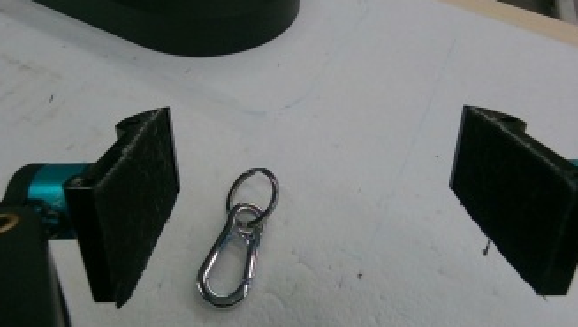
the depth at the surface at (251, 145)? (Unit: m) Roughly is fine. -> about 0.21 meters
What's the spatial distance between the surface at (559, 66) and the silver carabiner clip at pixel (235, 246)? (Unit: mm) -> about 265 millimeters
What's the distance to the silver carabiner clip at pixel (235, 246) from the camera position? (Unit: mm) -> about 174 millimeters
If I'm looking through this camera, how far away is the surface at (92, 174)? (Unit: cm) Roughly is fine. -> about 8 centimeters
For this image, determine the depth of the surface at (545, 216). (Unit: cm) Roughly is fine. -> about 8 centimeters
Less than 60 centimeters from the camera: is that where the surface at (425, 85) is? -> yes
